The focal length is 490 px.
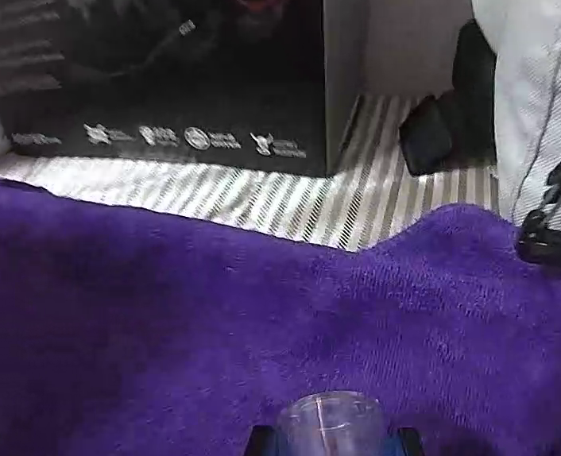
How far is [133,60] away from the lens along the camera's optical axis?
0.218 m

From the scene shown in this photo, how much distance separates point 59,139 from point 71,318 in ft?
0.436

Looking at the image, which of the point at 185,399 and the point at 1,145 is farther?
the point at 1,145

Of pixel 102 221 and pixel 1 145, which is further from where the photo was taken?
pixel 1 145

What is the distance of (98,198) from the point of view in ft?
0.815

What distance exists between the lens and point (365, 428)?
105 millimetres

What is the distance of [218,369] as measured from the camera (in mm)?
160

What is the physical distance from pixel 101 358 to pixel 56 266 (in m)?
0.048

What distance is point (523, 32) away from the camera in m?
0.118

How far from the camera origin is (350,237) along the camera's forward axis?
0.209 meters

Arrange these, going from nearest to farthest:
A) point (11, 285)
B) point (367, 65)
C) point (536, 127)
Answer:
point (536, 127), point (11, 285), point (367, 65)

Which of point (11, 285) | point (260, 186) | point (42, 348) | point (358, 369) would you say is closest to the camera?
point (358, 369)

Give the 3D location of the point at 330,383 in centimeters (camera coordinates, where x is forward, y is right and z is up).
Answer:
(14.9, 1.5, -4.9)

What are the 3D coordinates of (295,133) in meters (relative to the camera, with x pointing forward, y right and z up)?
(0.225, 0.006, 0.044)

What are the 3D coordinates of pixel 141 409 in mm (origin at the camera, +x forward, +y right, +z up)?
(154, -49, -60)

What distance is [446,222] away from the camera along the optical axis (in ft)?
0.503

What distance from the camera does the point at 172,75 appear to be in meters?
0.218

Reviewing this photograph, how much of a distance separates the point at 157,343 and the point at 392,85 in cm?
20.9

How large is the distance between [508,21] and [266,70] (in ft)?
0.345

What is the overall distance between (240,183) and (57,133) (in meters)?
0.121

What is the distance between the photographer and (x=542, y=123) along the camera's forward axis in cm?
11.8

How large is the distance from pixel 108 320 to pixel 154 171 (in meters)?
0.101

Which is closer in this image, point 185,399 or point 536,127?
point 536,127
